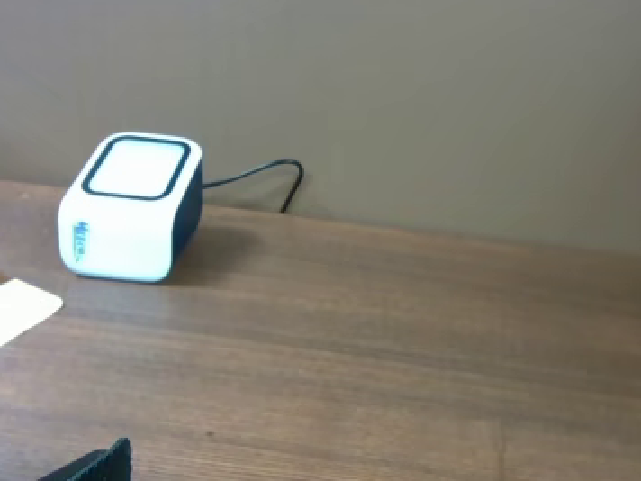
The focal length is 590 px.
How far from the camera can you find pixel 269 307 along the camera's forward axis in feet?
1.556

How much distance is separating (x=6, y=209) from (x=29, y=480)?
368 millimetres

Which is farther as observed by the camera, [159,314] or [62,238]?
[62,238]

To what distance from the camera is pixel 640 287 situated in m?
0.534

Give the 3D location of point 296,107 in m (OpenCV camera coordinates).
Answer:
(-0.022, -0.133, 0.602)

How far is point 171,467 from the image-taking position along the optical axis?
1.066ft

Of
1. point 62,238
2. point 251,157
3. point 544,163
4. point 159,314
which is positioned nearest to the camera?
point 159,314

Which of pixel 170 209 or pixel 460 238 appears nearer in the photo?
pixel 170 209

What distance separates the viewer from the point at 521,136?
573mm

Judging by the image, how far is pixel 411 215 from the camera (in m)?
0.628

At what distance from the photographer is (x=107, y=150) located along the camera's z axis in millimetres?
536

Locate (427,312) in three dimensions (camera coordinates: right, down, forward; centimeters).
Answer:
(9.0, 6.0, 47.7)

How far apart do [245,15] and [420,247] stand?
0.278 m

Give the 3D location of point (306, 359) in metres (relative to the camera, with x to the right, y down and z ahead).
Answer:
(-0.008, 0.084, 0.414)

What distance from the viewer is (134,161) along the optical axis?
20.69 inches

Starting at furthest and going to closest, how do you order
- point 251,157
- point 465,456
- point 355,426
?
point 251,157 → point 355,426 → point 465,456

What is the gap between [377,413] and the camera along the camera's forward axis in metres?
0.365

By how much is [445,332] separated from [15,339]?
30.4 centimetres

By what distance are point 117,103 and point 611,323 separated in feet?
1.720

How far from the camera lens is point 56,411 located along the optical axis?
36.3cm

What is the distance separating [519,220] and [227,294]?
1.045 ft

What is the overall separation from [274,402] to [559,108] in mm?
396

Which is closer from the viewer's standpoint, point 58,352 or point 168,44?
point 58,352
